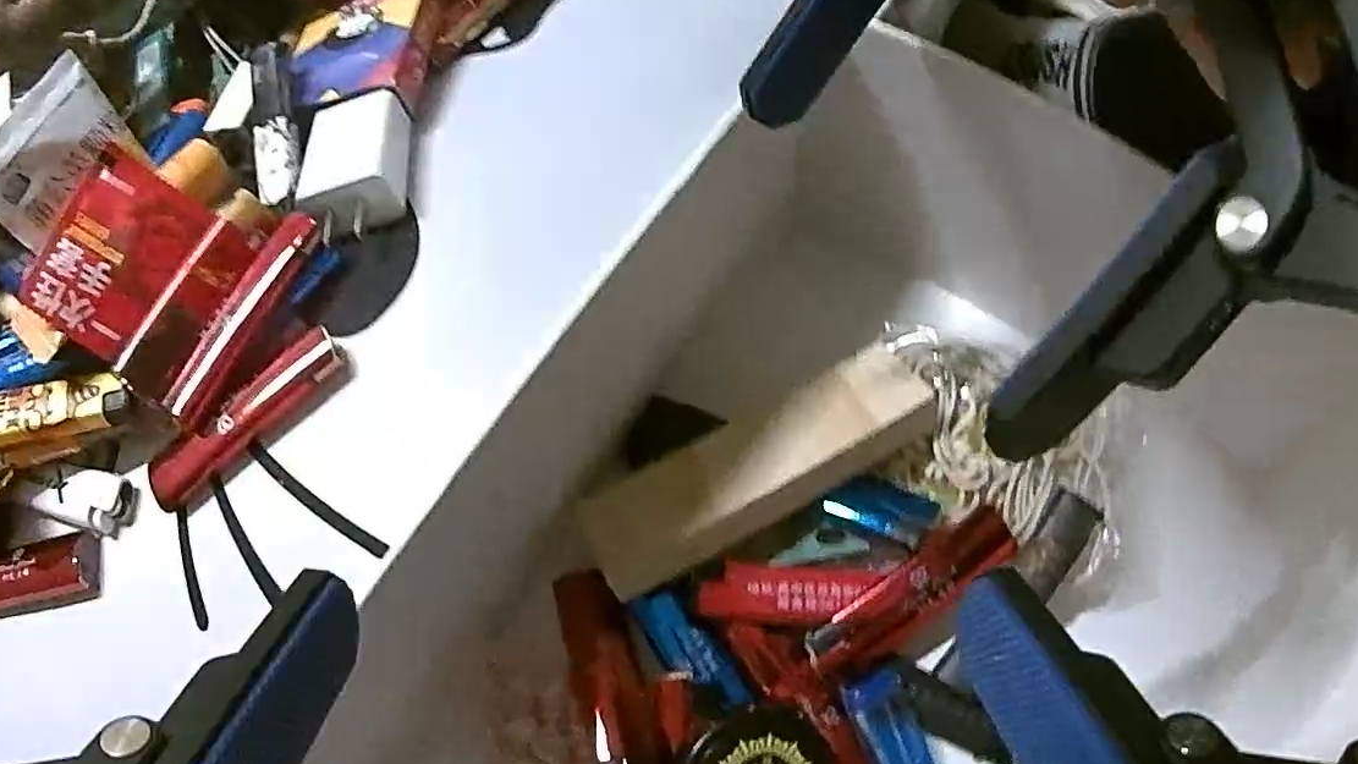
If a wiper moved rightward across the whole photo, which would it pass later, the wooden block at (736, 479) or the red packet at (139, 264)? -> the wooden block
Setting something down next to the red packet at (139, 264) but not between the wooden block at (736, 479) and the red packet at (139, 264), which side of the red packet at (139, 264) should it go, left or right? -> left
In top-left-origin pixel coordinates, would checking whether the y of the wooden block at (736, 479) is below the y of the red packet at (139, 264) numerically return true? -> no
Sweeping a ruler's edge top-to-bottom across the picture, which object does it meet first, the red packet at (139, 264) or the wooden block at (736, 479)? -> the red packet
